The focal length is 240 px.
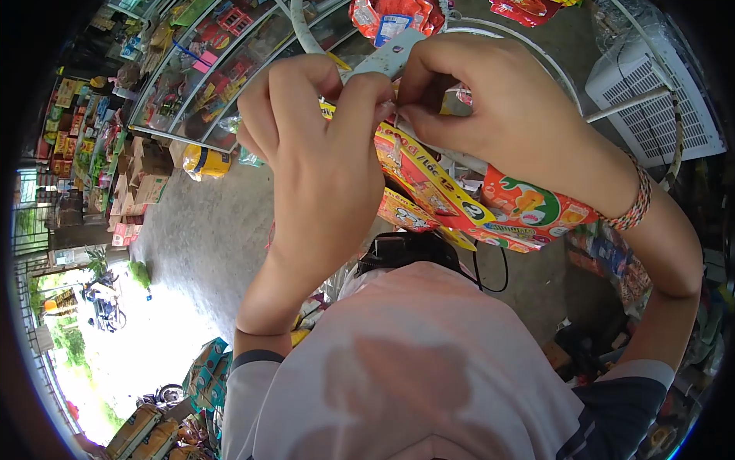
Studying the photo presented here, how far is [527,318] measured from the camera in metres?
1.249

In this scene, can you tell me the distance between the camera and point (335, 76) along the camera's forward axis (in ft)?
0.346

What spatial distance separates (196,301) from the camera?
1904 millimetres

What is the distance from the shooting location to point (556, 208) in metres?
0.128

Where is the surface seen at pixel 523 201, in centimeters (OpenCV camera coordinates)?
(10.7, -2.0, 13.9)

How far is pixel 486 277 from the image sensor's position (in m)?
1.260

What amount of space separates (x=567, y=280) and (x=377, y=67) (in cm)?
165.2

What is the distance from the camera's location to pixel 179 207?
72.04 inches

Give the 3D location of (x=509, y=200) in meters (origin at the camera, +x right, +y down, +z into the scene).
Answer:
(0.098, -0.021, 0.144)

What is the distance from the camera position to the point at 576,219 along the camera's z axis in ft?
0.407

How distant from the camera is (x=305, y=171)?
11.1cm

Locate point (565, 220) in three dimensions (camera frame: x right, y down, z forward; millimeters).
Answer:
(145, -8, 130)

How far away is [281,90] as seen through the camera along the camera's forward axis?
0.284 feet

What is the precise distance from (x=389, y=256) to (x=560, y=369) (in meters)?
1.367
